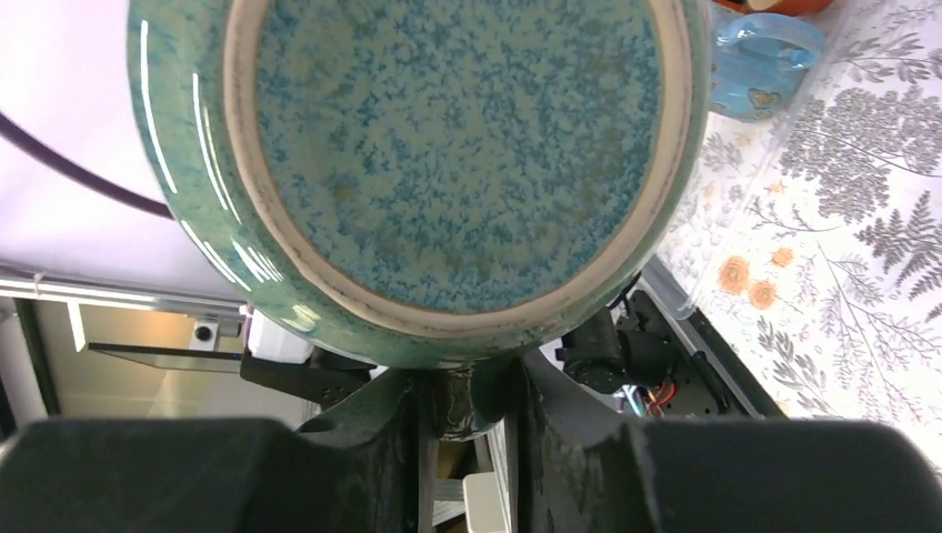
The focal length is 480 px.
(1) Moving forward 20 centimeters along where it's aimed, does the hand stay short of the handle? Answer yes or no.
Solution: Yes
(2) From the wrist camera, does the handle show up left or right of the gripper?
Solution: Right, judging by the image.
